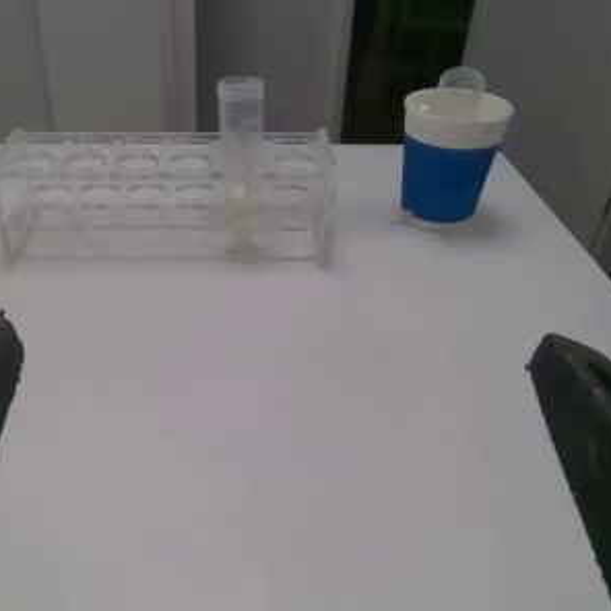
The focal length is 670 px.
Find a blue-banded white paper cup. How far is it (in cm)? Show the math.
Location: (457, 116)
Opposite edges: (415, 220), (472, 72)
Size in the image = sqrt((472 - 415)**2 + (220 - 72)**2) = 159 px
True size ~ 11.5 cm
Distance = focal length * true size / size in the image = 670 * 11.5 / 159 = 48.5 cm
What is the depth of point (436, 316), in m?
0.435
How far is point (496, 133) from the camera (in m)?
0.486
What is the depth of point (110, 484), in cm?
32.9
